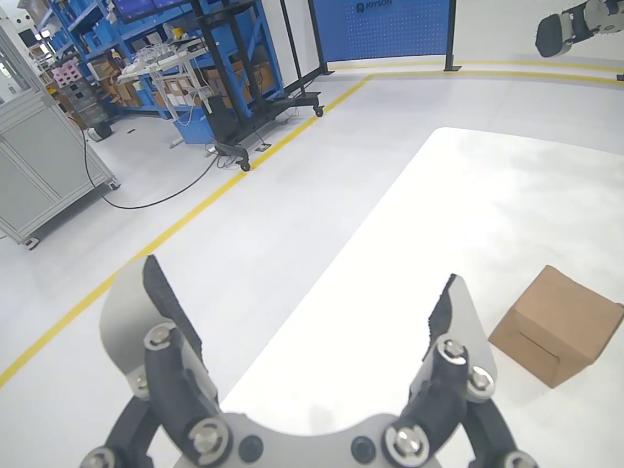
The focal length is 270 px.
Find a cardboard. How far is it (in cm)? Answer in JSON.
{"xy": [560, 326], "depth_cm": 24.8}
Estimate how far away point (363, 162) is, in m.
1.793
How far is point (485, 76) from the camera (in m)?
2.308
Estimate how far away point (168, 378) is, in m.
0.074
